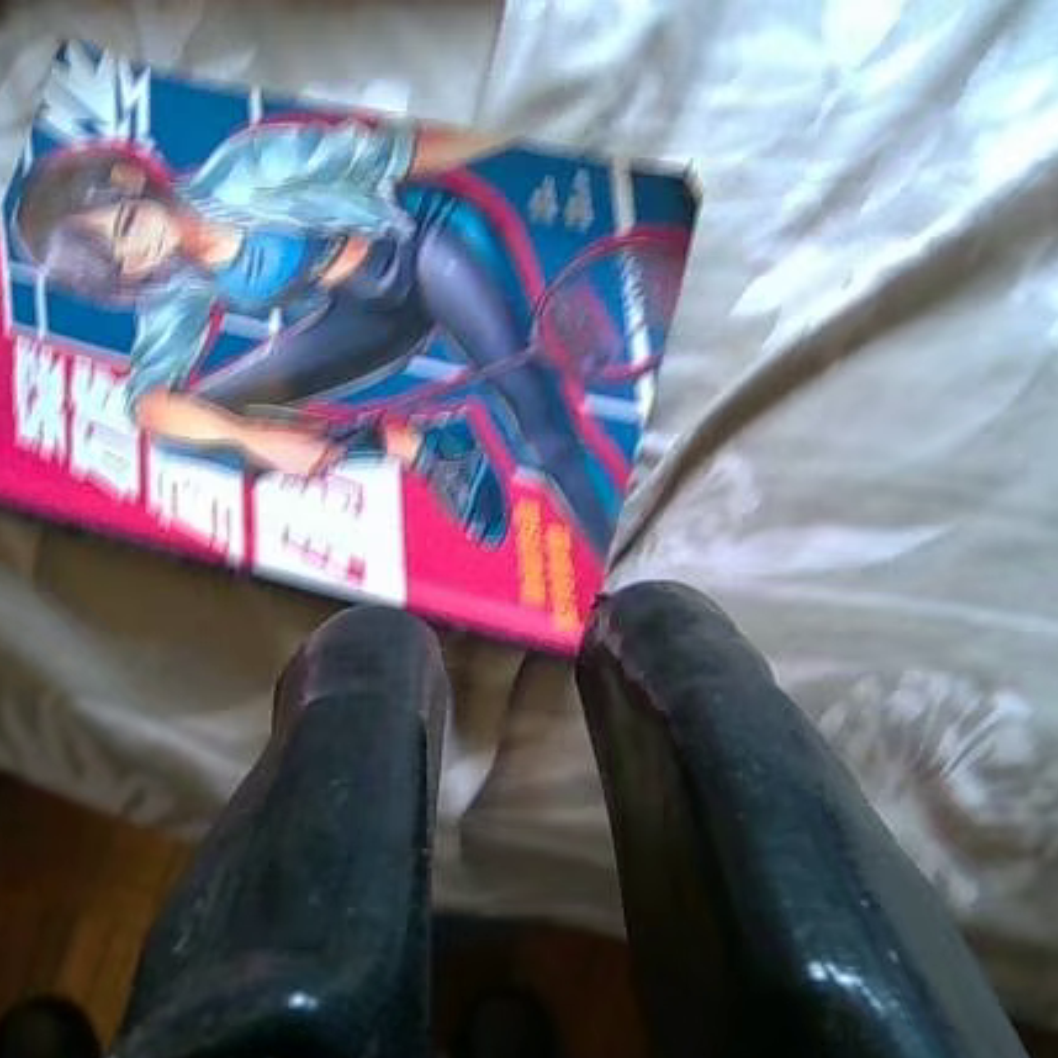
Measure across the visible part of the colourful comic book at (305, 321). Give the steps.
Physical size ≈ 13.6 cm
Edge pixels: (241, 567), (361, 112)
Size in the image = √((361 - 241)² + (567 - 112)²) = 471 px
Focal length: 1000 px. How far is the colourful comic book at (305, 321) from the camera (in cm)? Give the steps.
Distance = focal length · physical size / size in the image = 1000 · 13.6 / 471 = 28.9 cm
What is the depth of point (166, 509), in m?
0.273
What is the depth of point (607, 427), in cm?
27.3
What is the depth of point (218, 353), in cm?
27.9
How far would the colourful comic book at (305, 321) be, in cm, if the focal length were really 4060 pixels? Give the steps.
Distance = focal length · physical size / size in the image = 4060 · 13.6 / 471 = 117.2 cm
